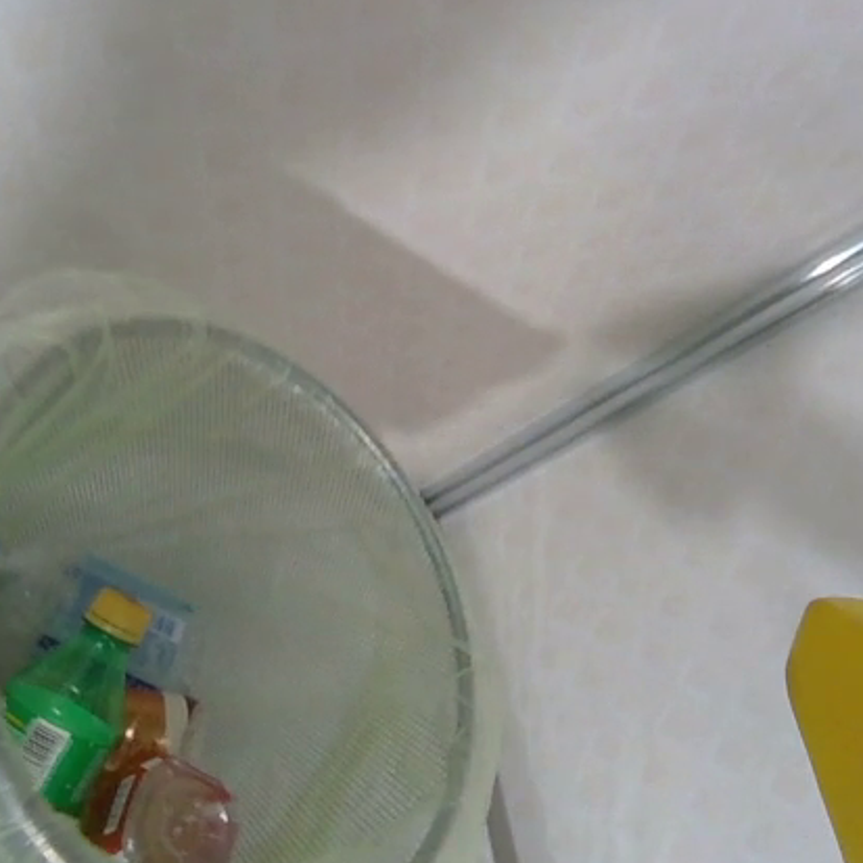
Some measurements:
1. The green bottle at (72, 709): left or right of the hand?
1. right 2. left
2. left
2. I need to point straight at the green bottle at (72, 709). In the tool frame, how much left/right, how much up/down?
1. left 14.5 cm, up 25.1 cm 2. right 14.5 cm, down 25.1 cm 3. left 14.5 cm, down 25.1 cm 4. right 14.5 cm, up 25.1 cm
3. left 14.5 cm, down 25.1 cm
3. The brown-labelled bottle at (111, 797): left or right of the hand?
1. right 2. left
2. left
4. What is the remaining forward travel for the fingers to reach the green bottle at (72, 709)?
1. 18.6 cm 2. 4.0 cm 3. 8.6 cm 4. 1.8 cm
1. 18.6 cm
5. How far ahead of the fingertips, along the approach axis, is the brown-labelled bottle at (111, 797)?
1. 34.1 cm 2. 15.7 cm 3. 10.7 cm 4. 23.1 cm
2. 15.7 cm
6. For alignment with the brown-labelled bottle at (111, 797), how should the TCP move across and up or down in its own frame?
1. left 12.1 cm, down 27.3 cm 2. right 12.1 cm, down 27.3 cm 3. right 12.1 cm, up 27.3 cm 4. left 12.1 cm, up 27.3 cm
1. left 12.1 cm, down 27.3 cm
